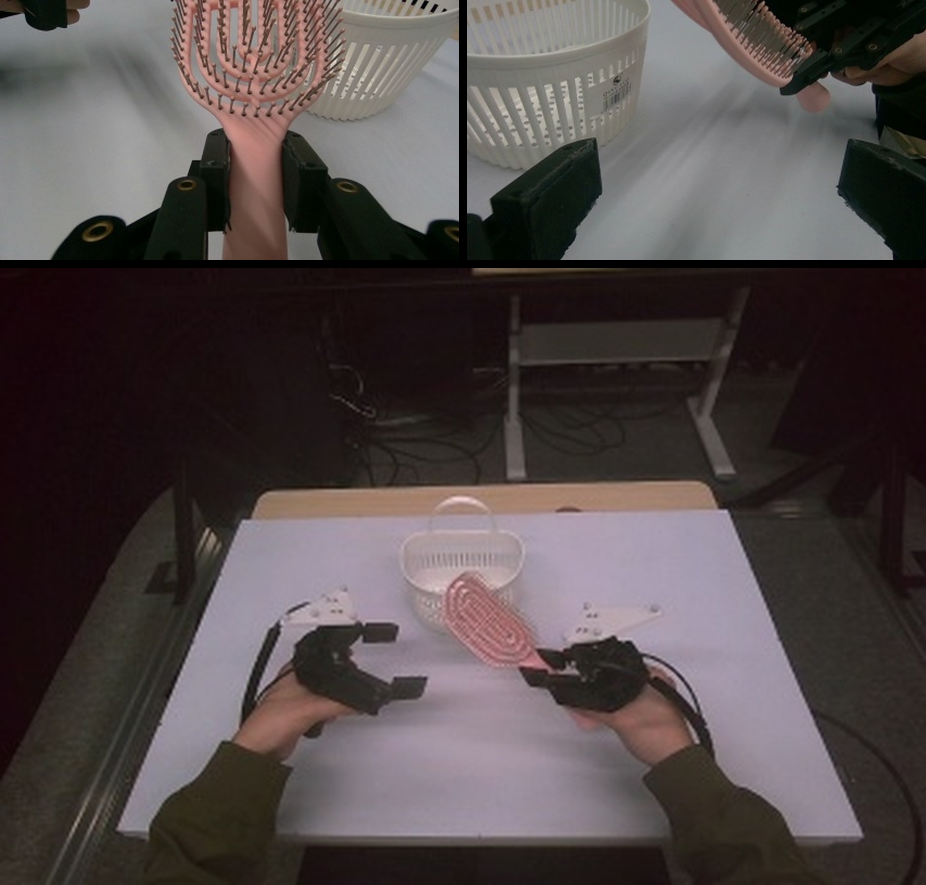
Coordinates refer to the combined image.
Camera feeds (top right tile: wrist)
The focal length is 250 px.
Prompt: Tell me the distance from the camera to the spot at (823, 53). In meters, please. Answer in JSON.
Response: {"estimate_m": 0.184}

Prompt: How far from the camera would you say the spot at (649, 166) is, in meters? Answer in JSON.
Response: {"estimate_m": 0.214}

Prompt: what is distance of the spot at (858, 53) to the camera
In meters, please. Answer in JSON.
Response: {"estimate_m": 0.182}

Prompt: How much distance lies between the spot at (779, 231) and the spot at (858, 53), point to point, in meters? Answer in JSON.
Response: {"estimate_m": 0.151}

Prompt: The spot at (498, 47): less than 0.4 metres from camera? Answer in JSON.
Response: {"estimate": true}

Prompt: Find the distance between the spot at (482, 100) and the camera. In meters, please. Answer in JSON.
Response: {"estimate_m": 0.139}

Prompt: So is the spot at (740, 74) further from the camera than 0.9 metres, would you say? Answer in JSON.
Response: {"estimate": false}

